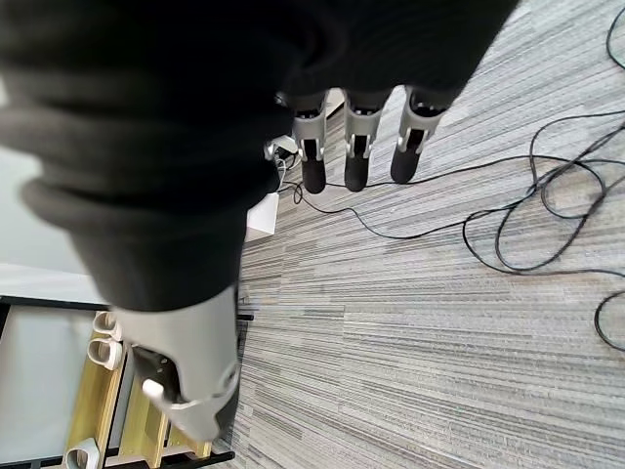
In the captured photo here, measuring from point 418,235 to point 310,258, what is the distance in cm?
38.7

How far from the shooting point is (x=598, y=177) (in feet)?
1.677

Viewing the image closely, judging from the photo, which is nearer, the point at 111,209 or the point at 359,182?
the point at 111,209

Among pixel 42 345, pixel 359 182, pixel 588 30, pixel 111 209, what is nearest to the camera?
pixel 111 209

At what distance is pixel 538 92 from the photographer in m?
0.611

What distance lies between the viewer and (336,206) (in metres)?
0.994

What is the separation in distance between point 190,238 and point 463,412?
712 millimetres

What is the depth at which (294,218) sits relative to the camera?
1156mm

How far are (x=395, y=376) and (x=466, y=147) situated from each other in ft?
1.832

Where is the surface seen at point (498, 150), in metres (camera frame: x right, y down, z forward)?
(0.423, -0.214, 0.650)

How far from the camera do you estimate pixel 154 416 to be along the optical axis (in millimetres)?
1075

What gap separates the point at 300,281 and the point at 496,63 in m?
0.783

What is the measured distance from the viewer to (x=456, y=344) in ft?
2.080

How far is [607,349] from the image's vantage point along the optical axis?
46.1cm

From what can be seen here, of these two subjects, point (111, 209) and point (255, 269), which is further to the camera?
point (255, 269)

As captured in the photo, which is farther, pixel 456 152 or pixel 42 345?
pixel 42 345

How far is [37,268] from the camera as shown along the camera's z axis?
1078 millimetres

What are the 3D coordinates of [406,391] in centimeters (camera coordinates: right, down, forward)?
(24.2, 31.5, 69.2)

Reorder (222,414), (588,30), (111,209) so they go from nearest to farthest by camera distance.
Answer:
1. (111,209)
2. (222,414)
3. (588,30)

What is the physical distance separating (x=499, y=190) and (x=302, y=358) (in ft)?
2.302

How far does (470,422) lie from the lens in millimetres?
584

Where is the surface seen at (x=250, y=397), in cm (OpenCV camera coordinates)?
(-17.9, 53.4, 112.3)

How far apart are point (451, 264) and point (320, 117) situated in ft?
2.129
